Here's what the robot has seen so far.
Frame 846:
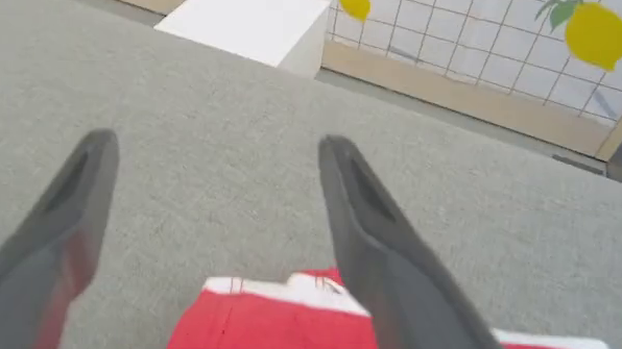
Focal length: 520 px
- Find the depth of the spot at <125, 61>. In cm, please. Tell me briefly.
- About 37.2 cm.
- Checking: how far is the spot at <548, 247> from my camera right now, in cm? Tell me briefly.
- Maybe 30.6 cm.
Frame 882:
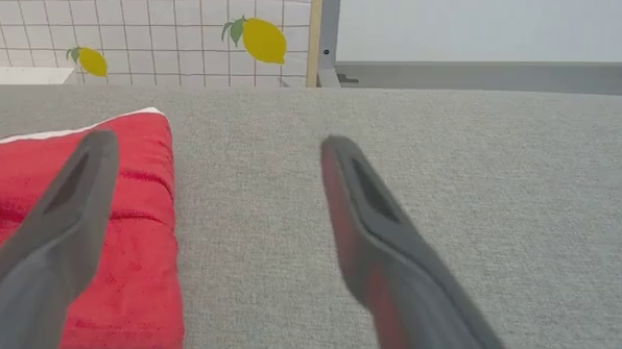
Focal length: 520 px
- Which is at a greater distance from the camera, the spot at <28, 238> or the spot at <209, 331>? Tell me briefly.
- The spot at <209, 331>, by depth.
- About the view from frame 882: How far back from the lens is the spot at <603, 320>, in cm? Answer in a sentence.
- The spot at <603, 320> sits about 27.0 cm away.
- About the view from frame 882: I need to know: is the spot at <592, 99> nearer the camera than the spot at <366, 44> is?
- yes
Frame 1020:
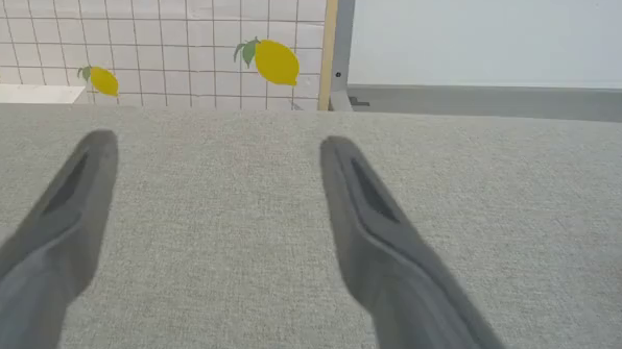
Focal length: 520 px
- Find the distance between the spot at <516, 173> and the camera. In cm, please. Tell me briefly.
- Approximately 38.0 cm.
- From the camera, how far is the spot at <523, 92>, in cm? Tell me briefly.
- Looks like 115.7 cm.
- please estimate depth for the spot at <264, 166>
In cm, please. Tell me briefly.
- Around 36.0 cm.
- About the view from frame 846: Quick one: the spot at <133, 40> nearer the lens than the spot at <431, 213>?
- no
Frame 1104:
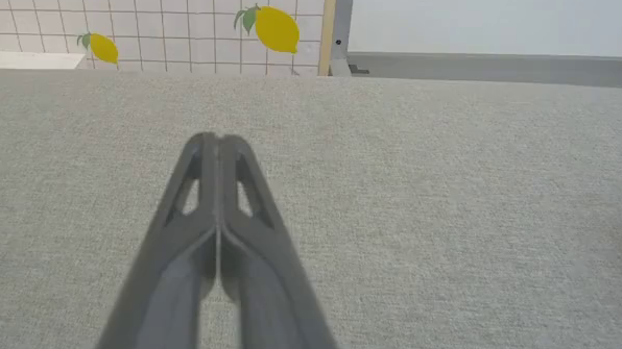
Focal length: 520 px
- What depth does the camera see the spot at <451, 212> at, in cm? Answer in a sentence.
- It's roughly 30.8 cm from the lens.
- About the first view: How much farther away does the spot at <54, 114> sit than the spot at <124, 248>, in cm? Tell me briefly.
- by 5.9 cm
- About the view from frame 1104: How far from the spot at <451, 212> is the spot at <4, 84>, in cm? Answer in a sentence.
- The distance is about 35.2 cm.
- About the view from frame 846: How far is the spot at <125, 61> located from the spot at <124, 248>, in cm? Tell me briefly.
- Somewhere around 17.2 cm.
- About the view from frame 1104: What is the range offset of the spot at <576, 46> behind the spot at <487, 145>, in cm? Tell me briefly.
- 76.7 cm farther.
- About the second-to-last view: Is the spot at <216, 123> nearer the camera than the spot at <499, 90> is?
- yes
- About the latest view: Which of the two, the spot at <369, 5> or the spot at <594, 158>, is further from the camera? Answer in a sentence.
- The spot at <369, 5> is further.
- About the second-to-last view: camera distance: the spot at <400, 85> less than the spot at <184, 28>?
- no
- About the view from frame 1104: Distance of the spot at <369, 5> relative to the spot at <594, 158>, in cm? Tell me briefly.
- roughly 76.1 cm
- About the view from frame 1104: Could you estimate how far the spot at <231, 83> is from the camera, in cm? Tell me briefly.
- 41.8 cm, roughly.
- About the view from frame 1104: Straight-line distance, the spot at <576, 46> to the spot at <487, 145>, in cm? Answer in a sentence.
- That's roughly 90.4 cm.
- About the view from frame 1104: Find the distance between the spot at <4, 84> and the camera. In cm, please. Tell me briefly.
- About 39.1 cm from the camera.
